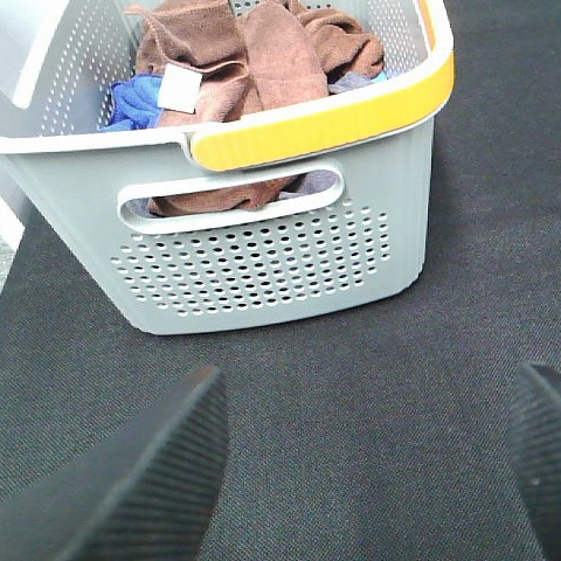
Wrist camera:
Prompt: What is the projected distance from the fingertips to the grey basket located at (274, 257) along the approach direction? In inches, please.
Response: ~9.4 in

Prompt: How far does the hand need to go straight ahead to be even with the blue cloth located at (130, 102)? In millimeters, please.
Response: ~398 mm

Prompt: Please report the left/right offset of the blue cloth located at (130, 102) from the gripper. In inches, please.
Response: left by 7.5 in

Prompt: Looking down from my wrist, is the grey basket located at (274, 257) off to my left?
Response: yes

